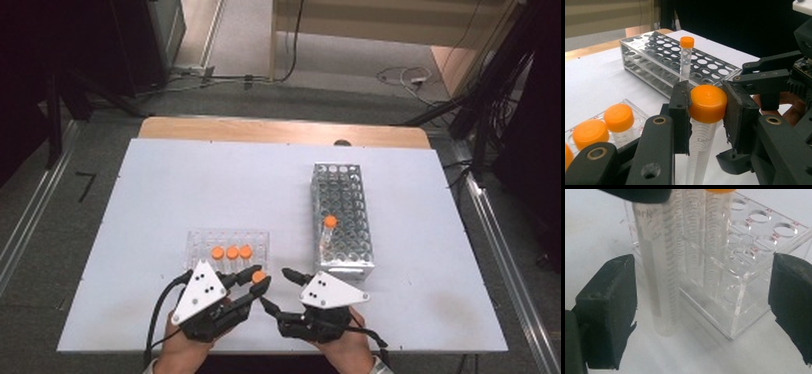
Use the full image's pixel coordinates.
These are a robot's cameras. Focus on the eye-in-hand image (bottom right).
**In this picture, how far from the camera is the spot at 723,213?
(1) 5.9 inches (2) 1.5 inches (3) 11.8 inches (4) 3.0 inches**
(1)

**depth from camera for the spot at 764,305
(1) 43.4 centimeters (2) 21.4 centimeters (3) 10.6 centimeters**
(2)

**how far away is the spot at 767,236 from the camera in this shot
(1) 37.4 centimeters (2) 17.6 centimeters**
(2)

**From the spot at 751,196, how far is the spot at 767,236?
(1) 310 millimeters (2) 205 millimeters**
(2)

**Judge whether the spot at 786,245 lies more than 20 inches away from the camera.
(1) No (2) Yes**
(1)

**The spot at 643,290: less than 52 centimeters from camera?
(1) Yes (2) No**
(1)

